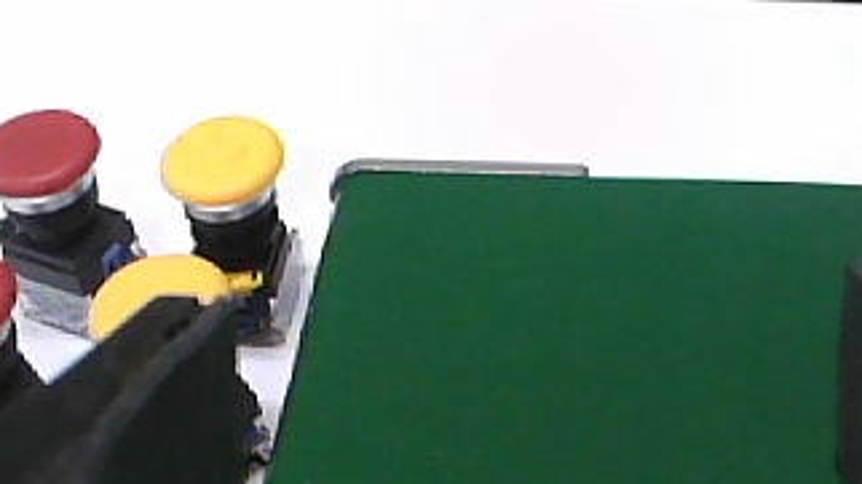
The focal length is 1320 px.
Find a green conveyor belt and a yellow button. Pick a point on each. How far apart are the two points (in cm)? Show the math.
Green conveyor belt: at (552, 437), depth: about 33.7 cm
Yellow button: at (226, 161), depth: about 41.2 cm
Difference across the image: about 12.0 cm
Depth difference = 41.2 - 33.7 = 7.5 cm
Distance = sqrt(difference across the image^2 + depth difference^2) = sqrt(12.0^2 + 7.5^2) = 14.2 cm
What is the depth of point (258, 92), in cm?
54.9
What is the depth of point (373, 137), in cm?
52.7
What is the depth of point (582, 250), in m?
0.38
